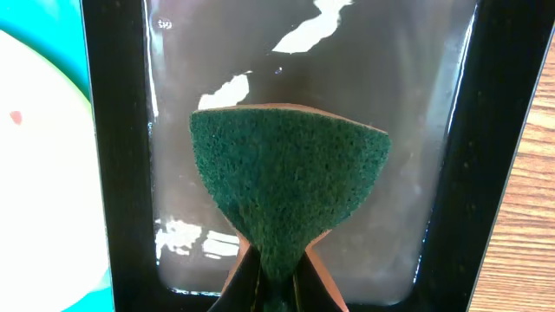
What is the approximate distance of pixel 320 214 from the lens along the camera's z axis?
77mm

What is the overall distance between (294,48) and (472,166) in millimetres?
112

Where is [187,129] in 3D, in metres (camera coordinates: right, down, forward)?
(-0.050, -0.015, 0.161)

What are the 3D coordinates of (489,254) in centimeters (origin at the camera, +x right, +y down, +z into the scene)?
(14.3, 6.6, 18.6)

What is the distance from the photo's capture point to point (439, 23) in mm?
145

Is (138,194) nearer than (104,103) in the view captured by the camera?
No

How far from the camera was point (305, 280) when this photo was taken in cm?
6.7

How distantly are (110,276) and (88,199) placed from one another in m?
0.053

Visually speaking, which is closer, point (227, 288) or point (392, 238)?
point (227, 288)

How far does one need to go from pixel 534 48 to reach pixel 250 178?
0.132 m

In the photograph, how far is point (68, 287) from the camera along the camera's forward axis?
0.184 metres

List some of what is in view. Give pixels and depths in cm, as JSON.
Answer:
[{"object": "green sponge", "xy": [290, 181], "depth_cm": 7.6}, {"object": "black tray", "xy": [117, 173], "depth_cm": 13.9}]

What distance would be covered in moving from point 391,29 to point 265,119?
0.109m

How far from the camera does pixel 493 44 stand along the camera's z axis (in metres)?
0.135

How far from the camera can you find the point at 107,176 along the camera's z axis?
5.21 inches

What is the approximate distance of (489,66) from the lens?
13.7 centimetres

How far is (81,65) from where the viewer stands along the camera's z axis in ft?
0.491

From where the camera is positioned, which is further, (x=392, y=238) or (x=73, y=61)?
(x=392, y=238)
